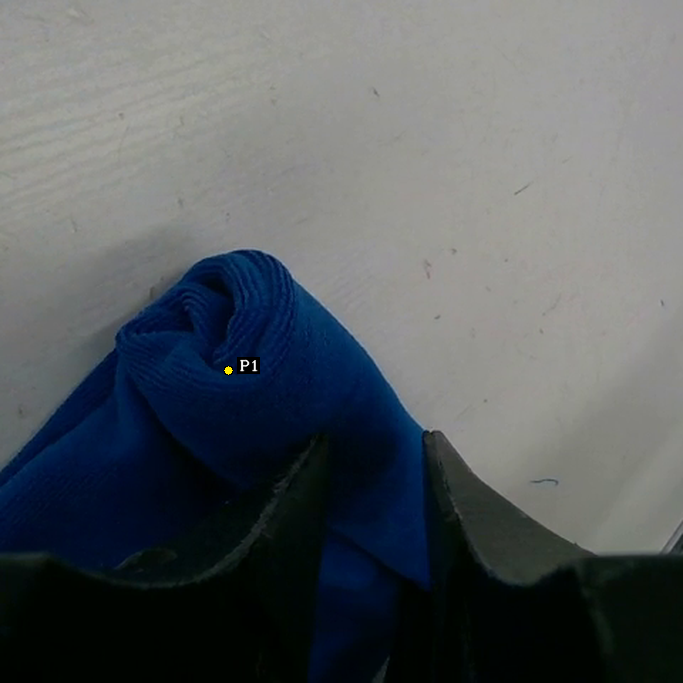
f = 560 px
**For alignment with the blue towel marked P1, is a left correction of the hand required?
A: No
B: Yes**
B

